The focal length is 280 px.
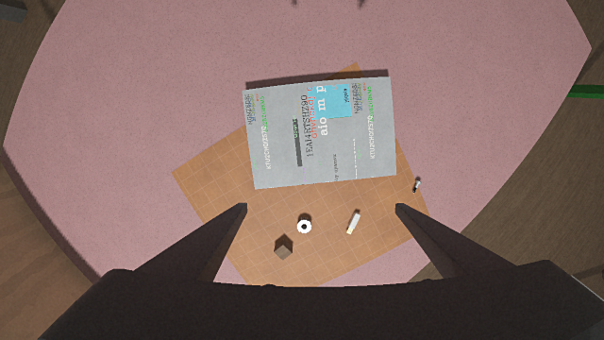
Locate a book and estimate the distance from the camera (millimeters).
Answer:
(320, 131), 440 millimeters

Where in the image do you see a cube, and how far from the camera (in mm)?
[283, 249], 485 mm

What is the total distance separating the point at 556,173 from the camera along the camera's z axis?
4.029ft

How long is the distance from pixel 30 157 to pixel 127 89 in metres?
0.393

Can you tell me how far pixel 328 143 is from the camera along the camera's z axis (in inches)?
17.48

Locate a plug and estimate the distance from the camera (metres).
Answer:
(353,222), 0.485 metres

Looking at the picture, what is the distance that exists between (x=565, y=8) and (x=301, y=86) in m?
0.716

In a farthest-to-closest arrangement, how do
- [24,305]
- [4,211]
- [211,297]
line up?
[4,211] > [24,305] > [211,297]

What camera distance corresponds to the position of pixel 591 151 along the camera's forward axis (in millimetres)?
1191

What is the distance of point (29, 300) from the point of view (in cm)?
35.8

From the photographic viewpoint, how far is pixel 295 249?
0.511 m

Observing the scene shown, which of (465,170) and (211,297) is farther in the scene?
(465,170)

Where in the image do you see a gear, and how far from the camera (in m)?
(306, 222), 0.482 m

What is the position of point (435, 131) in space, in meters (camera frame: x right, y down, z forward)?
(0.242, -0.069, 0.461)

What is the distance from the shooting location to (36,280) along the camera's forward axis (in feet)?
1.340

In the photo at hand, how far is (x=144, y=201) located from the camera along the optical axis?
0.496 m

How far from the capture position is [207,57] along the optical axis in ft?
1.435

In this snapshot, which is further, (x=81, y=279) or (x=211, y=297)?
(x=81, y=279)

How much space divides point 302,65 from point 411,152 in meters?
0.242

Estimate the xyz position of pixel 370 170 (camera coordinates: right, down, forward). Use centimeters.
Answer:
(11.4, 0.1, 45.3)

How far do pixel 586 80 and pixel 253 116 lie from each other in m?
2.151
